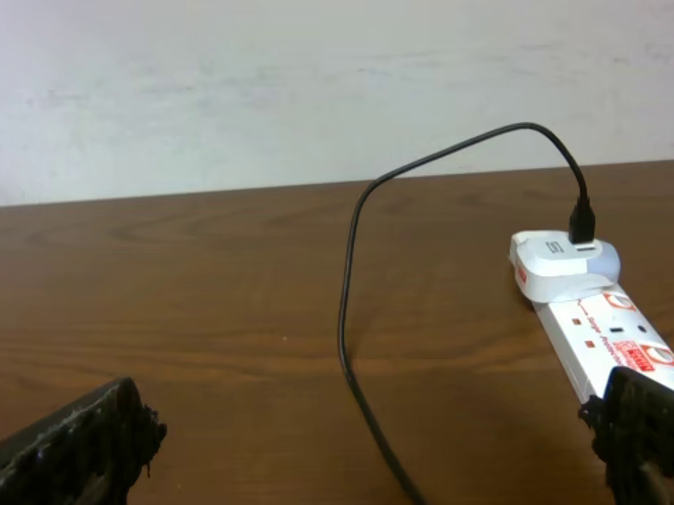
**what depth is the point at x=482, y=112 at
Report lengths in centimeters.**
55.8

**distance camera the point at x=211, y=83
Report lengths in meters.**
0.565

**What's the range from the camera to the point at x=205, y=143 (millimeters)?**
608

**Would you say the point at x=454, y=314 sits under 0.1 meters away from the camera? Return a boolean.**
False

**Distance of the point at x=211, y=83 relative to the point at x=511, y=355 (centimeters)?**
46.5

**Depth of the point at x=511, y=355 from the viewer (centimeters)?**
32.2

